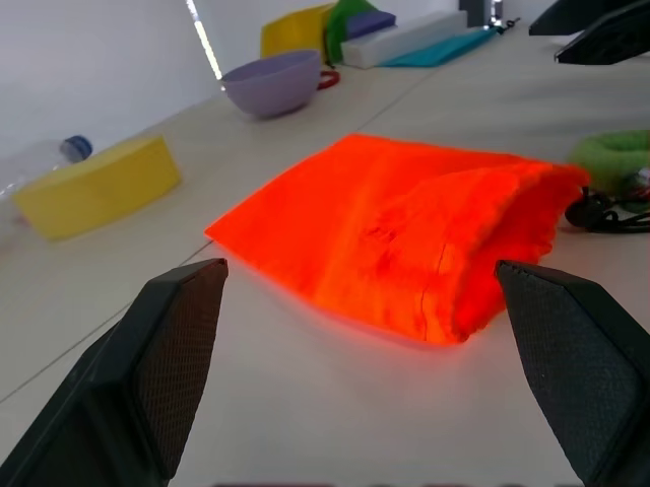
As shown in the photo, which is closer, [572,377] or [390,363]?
[572,377]

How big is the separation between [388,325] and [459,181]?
0.237 feet

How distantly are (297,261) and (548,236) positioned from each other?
0.428ft

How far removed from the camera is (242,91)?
49.5cm

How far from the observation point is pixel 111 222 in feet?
1.272

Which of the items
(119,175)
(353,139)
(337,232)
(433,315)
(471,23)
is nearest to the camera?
(433,315)

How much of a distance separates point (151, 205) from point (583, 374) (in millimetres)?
397

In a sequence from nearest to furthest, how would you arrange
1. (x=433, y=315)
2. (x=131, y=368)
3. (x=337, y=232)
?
(x=131, y=368) → (x=433, y=315) → (x=337, y=232)

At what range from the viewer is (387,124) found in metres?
0.411

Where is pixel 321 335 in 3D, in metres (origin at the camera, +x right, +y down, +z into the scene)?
(-0.002, 0.046, 0.201)

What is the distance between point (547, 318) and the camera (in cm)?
8.0

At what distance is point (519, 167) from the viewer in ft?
0.567

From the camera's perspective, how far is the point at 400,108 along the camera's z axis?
1.454 feet

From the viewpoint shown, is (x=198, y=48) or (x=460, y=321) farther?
(x=198, y=48)

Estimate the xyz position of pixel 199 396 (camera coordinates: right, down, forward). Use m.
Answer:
(-0.026, 0.031, 0.082)

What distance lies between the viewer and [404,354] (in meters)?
0.178

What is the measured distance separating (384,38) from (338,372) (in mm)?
592

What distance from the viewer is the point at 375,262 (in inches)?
7.30

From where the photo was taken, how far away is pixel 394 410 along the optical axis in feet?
0.516

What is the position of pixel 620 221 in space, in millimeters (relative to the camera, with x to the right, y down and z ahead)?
(152, -12, 206)

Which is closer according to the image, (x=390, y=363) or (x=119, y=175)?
(x=390, y=363)

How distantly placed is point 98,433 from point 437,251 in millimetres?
133

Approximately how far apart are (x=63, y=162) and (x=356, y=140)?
1.462ft
